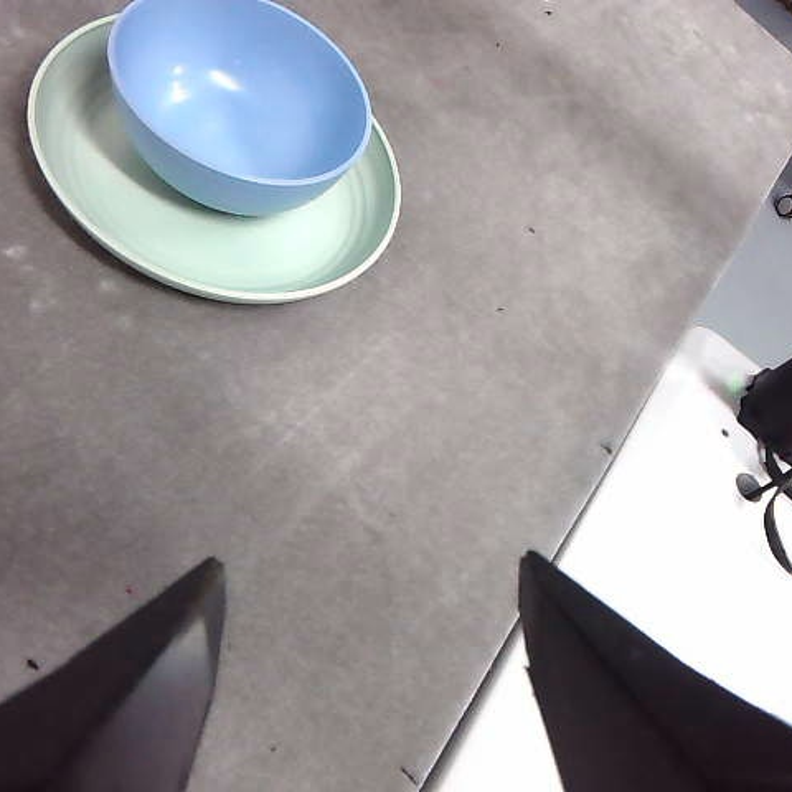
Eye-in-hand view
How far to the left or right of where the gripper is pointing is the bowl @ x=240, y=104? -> 8.2 cm to the left.
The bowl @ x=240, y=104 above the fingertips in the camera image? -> Yes.
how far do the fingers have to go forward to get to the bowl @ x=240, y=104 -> Approximately 37.5 cm.
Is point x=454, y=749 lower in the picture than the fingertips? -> Yes.
